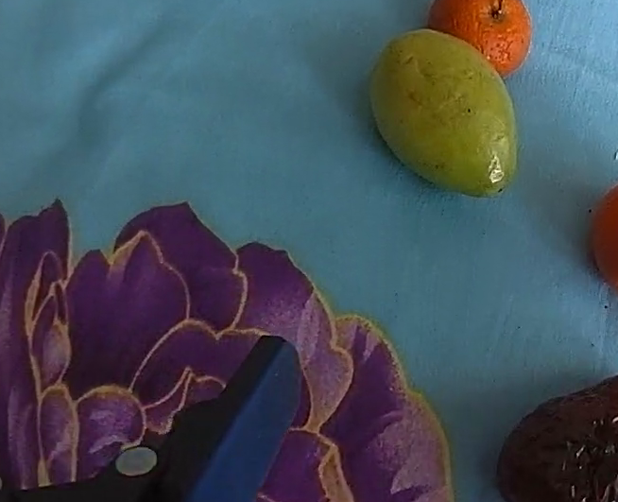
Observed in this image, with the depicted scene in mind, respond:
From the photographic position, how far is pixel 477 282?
159 millimetres

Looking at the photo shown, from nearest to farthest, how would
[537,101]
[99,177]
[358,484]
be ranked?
[358,484] < [99,177] < [537,101]

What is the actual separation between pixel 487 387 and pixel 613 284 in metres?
0.052

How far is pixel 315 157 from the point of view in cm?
16.9

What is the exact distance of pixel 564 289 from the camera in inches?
6.29

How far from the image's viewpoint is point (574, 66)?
0.624ft

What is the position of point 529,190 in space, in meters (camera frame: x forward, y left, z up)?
(0.171, -0.069, 0.019)

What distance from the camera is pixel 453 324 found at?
15.4 centimetres

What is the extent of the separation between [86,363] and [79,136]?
2.59 inches

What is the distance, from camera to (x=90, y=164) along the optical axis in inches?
6.33

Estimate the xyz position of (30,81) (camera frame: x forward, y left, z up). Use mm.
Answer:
(168, 94, 50)

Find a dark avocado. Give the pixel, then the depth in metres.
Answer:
(578,452), 0.117 metres

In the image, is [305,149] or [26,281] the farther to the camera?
[305,149]

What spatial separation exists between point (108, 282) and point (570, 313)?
0.130m

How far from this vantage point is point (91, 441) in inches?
5.31

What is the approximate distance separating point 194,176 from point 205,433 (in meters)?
0.096

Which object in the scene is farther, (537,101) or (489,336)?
(537,101)

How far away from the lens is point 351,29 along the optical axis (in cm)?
18.6
